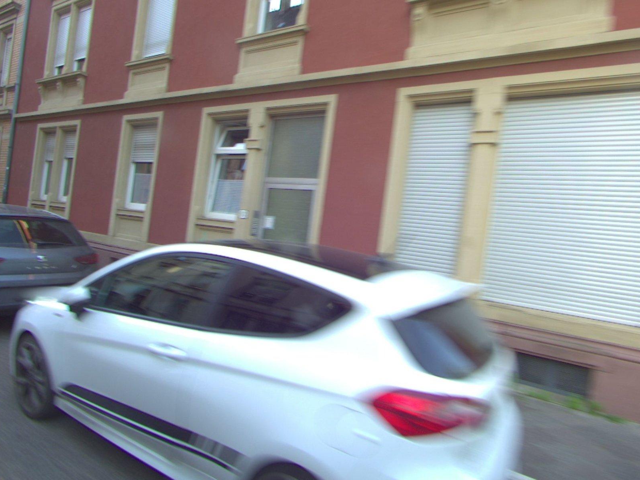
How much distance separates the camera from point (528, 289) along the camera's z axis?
4783mm

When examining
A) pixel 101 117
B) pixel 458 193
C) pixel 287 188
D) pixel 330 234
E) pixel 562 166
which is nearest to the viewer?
pixel 562 166

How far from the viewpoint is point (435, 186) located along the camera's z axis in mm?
5529

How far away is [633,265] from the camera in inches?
167

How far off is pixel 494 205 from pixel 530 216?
450mm

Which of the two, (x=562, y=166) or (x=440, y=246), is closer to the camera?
(x=562, y=166)

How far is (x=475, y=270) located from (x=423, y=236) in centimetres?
88

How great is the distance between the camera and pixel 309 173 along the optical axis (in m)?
6.72

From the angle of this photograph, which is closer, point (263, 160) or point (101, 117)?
point (263, 160)

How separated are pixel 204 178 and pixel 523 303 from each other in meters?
6.10

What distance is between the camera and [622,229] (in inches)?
170

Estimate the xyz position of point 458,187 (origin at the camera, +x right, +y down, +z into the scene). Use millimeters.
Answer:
(1912, -703, 5378)

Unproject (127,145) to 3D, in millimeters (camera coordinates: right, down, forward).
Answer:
(-4515, -2146, 9525)

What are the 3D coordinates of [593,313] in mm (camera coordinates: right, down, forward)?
(3146, 814, 4391)

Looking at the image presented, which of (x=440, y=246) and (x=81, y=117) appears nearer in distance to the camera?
(x=440, y=246)

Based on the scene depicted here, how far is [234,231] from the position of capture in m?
7.32

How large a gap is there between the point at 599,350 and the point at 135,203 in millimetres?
9574

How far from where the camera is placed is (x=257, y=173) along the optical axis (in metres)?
7.18

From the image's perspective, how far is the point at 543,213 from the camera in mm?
4769

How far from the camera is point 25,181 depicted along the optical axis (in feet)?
40.1

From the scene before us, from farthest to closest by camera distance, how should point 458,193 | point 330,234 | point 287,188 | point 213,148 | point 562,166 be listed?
point 213,148 → point 287,188 → point 330,234 → point 458,193 → point 562,166

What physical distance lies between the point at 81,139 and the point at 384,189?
8796 millimetres

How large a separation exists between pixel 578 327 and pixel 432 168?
266 centimetres
